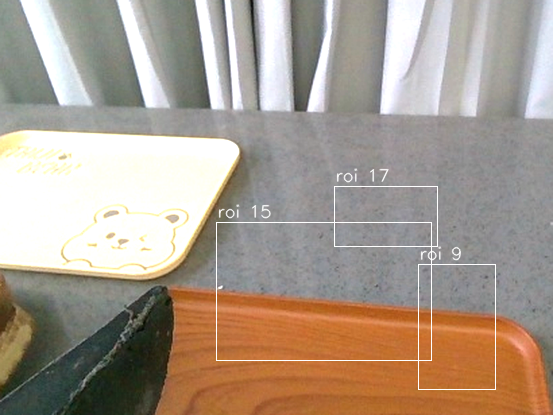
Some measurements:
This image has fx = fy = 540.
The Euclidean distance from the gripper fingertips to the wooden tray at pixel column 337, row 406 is 0.278 metres.
